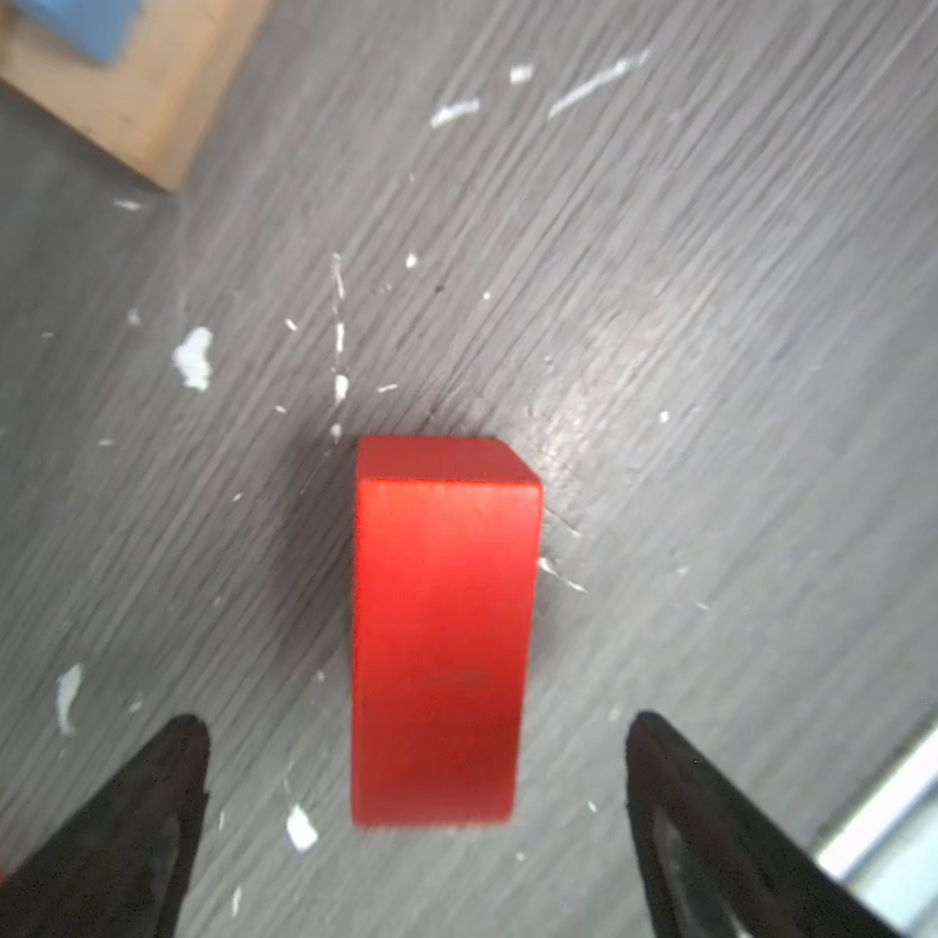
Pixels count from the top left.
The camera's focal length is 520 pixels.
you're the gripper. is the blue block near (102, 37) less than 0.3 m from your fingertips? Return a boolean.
True
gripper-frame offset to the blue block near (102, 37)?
Left 0.042 m; up 0.103 m; forward 0.028 m
